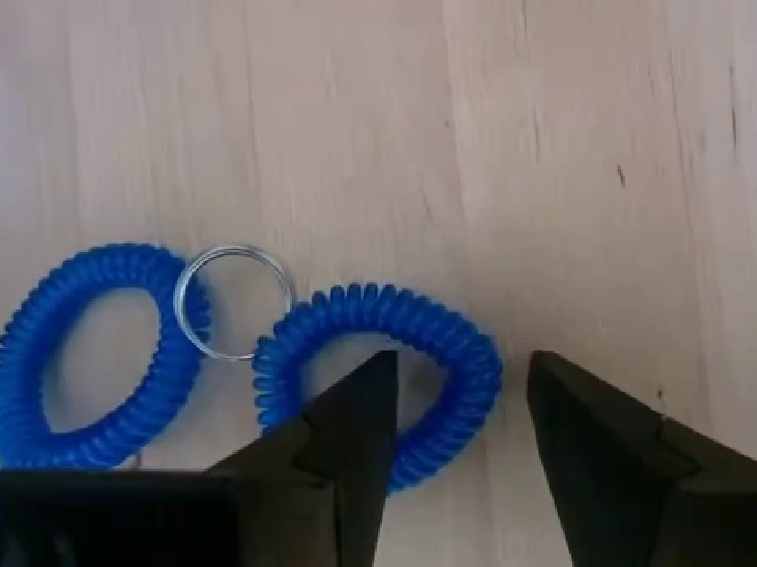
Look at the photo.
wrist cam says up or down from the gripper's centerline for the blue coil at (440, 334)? up
